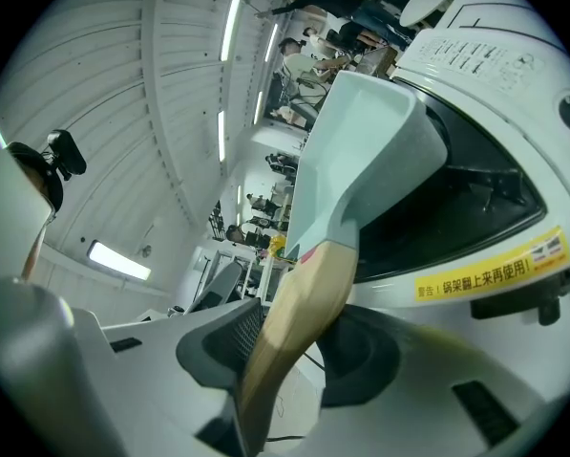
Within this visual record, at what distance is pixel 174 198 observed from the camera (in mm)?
2653

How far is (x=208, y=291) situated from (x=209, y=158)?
4397 mm

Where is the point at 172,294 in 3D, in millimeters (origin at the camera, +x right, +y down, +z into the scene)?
(-2922, 1719, 2997)

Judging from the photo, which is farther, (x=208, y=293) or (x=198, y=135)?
(x=198, y=135)

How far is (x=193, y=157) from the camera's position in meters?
2.809

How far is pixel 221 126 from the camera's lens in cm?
264.3

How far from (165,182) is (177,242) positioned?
1.675 m

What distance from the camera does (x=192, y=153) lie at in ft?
8.905

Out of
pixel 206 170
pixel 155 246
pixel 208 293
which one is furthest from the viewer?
pixel 206 170

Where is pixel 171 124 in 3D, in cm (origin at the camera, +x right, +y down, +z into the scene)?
(-194.7, -176.5, 176.6)

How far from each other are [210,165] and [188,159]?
1.105 meters

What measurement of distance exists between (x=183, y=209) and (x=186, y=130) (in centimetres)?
184.7

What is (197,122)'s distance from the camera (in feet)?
7.839

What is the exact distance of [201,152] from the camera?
10.011 feet

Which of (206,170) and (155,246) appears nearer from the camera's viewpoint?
(155,246)

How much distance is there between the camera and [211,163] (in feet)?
12.346

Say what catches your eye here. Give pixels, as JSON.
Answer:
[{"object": "stove", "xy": [495, 68]}, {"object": "handle", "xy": [299, 325]}, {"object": "pan", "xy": [361, 143]}]

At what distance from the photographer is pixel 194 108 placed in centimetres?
208.3
